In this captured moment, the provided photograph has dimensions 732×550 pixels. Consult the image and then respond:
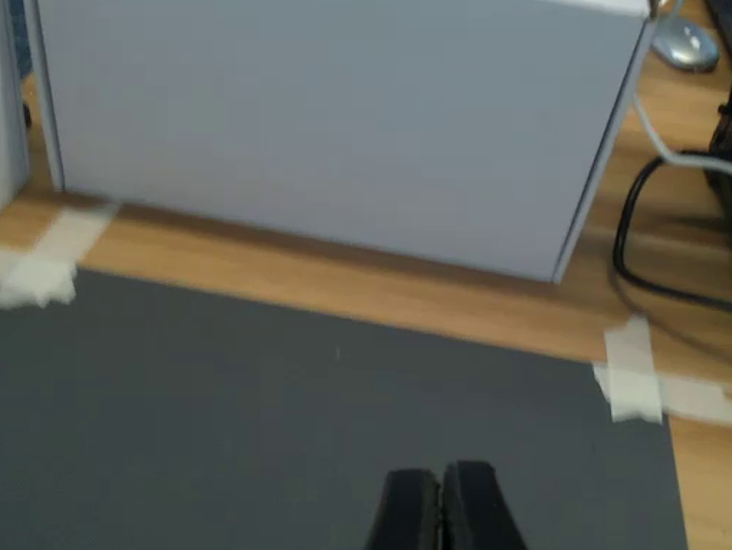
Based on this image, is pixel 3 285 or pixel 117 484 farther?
pixel 3 285

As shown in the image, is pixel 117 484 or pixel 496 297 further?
pixel 496 297

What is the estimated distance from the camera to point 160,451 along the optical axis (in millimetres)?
430

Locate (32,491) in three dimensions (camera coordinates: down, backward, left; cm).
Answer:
(9.9, -40.5, 15.2)

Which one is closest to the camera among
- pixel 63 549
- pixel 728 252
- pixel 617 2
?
pixel 63 549

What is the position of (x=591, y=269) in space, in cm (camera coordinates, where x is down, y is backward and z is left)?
(-0.3, -58.1, -15.1)

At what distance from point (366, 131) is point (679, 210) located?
27.3cm

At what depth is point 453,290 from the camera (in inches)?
21.61

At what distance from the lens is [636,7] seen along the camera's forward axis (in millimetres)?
437

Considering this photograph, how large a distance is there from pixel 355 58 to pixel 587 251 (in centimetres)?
22.1

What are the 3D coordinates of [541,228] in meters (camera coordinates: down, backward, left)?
(-0.029, -0.536, -0.108)

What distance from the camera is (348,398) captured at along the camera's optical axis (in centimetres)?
47.1

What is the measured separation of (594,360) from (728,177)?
213mm

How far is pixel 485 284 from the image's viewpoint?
1.824 feet

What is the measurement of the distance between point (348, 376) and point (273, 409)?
48 millimetres

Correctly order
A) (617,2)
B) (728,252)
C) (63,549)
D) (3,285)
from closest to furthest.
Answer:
(63,549), (617,2), (3,285), (728,252)

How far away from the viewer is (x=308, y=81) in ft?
1.62

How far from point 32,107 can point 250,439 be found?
1.054 feet

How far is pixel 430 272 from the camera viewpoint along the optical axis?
0.56 m

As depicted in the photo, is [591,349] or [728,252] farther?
[728,252]

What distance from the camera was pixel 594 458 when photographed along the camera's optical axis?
458mm

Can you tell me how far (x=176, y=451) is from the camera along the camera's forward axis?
0.43 meters

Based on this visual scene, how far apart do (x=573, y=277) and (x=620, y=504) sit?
17.6 centimetres
